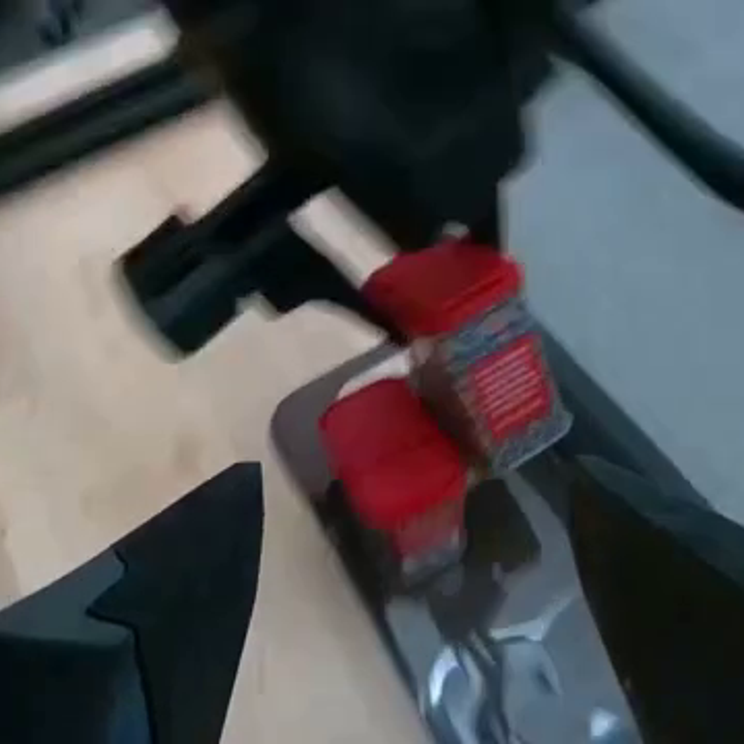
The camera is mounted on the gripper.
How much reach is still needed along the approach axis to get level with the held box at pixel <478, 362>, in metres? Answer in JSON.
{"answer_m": 0.136}
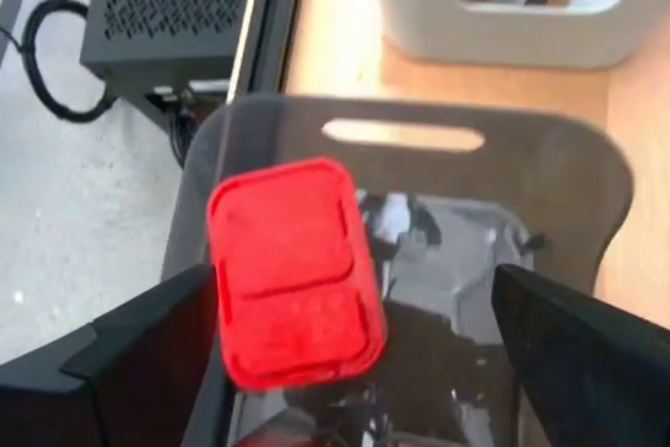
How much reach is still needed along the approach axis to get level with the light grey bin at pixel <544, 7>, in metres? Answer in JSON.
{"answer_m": 0.108}
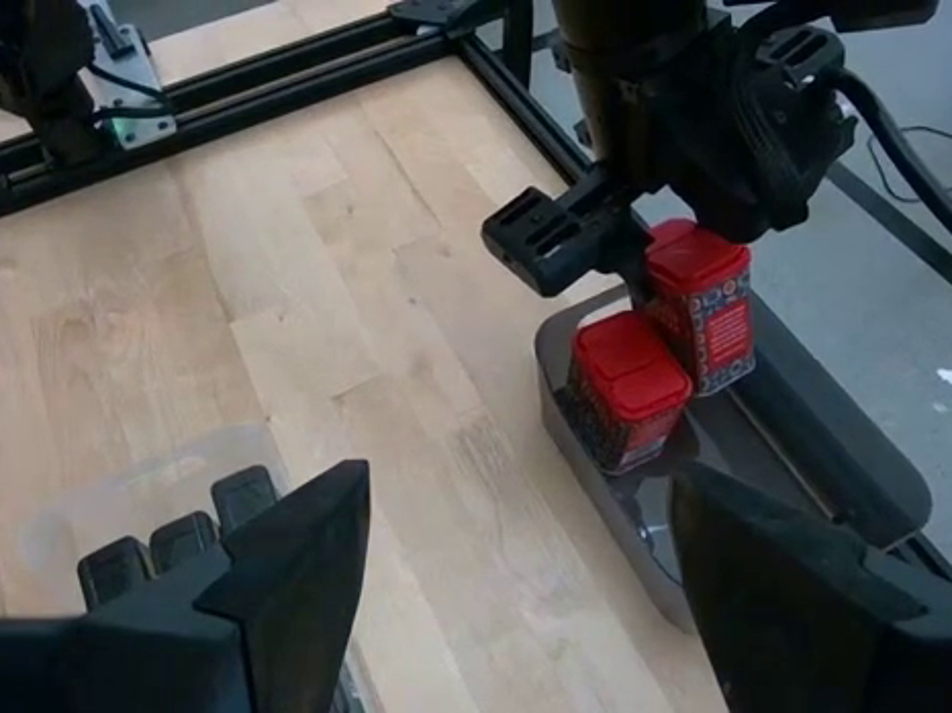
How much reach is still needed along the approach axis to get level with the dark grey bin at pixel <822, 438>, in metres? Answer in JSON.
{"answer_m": 0.262}
